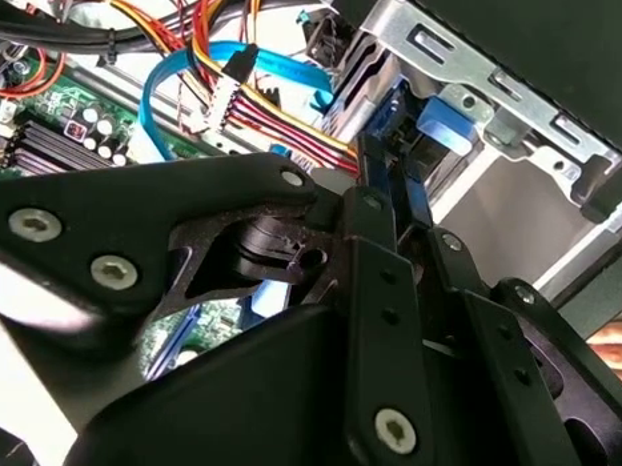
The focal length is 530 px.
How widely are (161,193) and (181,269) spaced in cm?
1.5

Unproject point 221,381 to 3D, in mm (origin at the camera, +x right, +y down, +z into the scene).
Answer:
(-11, 19, 70)

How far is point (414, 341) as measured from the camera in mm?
81

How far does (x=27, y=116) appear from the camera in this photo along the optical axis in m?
0.31

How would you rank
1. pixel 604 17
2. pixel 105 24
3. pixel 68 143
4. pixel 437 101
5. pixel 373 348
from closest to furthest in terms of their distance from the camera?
pixel 373 348 < pixel 604 17 < pixel 437 101 < pixel 105 24 < pixel 68 143

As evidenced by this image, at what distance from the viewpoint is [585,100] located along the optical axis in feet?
0.42

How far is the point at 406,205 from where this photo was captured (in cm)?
13.7

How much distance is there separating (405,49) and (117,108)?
0.731ft

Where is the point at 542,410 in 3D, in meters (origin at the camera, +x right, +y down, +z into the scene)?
(0.035, 0.027, 0.079)

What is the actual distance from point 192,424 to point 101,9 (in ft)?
0.92

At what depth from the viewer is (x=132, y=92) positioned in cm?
30.8

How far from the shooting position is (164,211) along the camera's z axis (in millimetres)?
86

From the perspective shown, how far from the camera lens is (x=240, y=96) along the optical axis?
151mm

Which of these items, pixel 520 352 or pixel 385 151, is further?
pixel 385 151

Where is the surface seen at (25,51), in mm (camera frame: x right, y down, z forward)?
(-150, -96, 282)

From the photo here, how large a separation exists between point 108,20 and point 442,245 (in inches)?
9.72

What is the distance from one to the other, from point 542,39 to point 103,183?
103 millimetres

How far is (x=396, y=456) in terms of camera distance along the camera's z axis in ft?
0.20

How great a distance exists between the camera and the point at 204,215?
9.2 centimetres

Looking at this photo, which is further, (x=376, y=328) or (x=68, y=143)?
(x=68, y=143)

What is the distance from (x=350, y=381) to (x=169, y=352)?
365 millimetres

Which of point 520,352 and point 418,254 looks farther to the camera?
point 418,254

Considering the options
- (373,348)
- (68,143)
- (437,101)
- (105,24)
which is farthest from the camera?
(68,143)
